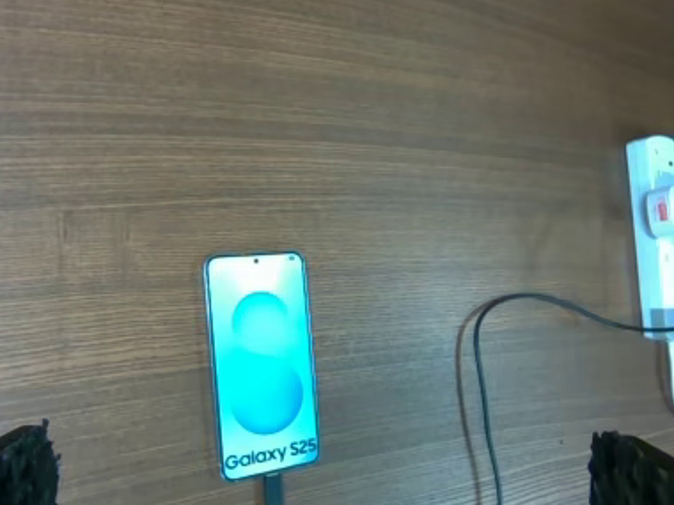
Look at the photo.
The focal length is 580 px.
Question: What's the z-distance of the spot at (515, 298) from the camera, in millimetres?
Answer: ~504 millimetres

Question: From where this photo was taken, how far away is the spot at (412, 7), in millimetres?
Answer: ~485 millimetres

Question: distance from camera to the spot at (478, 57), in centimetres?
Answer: ~51.5 centimetres

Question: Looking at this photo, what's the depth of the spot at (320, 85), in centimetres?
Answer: ~43.6 centimetres

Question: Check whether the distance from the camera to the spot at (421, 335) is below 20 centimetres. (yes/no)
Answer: no

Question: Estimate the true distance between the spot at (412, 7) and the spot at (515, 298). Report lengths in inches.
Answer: ~10.4 inches

